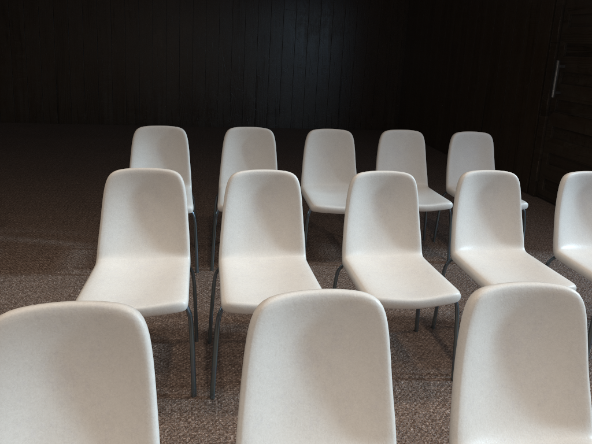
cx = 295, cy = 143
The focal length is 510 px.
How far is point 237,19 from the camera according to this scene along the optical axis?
332 inches

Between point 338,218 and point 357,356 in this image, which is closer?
point 357,356

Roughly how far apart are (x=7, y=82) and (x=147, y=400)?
8.12 meters

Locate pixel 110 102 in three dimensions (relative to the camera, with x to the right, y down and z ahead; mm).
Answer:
(-3058, -677, 8337)

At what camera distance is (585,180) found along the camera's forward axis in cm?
287

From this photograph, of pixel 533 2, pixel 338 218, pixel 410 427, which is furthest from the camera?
pixel 533 2

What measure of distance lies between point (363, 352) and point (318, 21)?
7.78 meters

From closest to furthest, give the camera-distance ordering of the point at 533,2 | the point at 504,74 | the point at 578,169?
the point at 578,169 → the point at 533,2 → the point at 504,74

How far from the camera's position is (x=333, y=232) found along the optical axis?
13.7 ft

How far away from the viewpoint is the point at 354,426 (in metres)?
1.36

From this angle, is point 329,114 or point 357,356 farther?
point 329,114

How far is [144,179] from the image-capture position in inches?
96.3

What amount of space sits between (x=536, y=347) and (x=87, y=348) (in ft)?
4.05

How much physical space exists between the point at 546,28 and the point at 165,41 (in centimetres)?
563

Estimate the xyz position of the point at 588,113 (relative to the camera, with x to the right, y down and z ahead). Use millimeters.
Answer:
(2787, -292, 4823)

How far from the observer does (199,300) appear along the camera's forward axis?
9.83 ft

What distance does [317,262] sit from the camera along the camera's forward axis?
3607mm

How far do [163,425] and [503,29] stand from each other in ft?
18.6

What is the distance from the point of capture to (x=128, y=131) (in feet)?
26.0

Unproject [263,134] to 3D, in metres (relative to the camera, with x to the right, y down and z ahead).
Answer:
(-0.24, -0.07, 3.72)

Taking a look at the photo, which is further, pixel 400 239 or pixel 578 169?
pixel 578 169

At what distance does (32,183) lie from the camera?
5056 mm

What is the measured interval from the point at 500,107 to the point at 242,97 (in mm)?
4283
